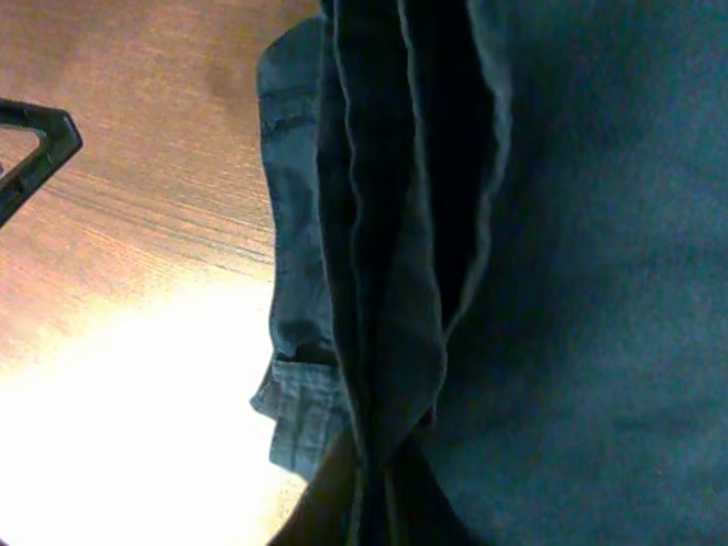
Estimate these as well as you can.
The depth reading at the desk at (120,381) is 34.6 centimetres.
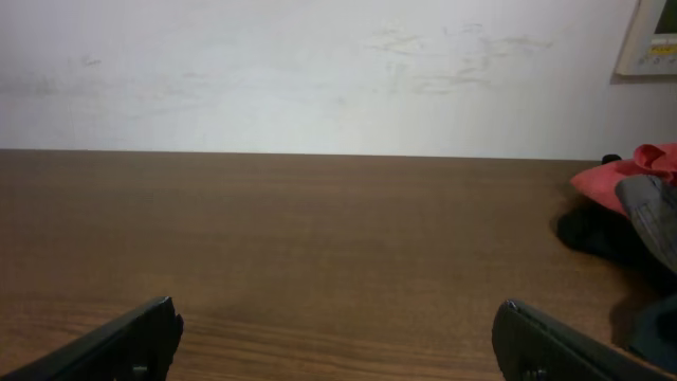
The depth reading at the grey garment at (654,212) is 33.5 centimetres.
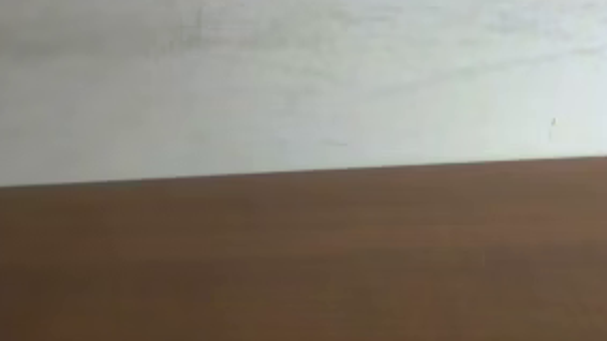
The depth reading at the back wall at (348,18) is 58.4 centimetres.
